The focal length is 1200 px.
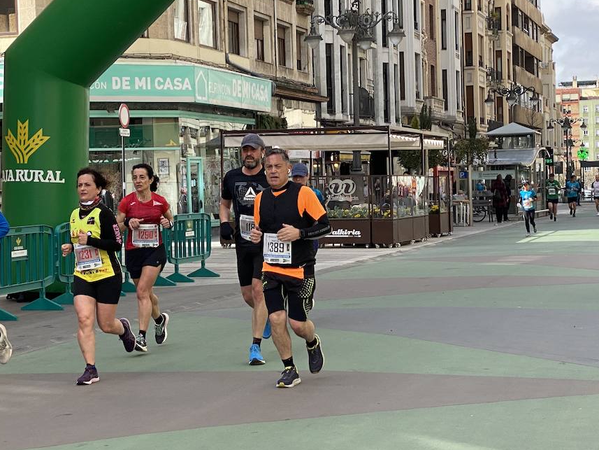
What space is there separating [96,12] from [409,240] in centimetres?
1532

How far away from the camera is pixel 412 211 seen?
2968cm

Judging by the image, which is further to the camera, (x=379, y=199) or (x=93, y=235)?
(x=379, y=199)

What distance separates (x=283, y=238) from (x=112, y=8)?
7156 mm

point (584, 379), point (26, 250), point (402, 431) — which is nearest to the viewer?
point (402, 431)

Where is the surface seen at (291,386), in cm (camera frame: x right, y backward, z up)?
(-6, -885, -119)

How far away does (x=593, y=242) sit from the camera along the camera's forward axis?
27.5 metres

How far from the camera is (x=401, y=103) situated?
5866cm

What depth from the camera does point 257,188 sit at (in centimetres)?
1065

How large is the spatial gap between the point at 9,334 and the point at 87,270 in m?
3.53

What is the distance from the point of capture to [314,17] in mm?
34417

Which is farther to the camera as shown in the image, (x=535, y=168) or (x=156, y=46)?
(x=535, y=168)

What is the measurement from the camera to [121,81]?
3268 centimetres

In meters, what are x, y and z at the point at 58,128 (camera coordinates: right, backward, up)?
(-3.16, -15.76, 1.27)

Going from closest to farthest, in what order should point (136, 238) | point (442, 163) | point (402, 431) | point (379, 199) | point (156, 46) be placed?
point (402, 431) < point (136, 238) < point (379, 199) < point (156, 46) < point (442, 163)

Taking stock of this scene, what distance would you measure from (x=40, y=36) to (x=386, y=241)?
44.9ft

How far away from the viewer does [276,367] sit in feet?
32.4

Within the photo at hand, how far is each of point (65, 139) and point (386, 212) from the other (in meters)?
13.1

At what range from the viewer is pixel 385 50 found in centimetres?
5627

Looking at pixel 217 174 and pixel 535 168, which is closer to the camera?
pixel 217 174

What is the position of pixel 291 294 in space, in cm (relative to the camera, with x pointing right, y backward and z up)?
(-6, -896, -52)

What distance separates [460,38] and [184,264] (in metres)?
52.2

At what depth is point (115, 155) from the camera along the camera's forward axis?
111ft
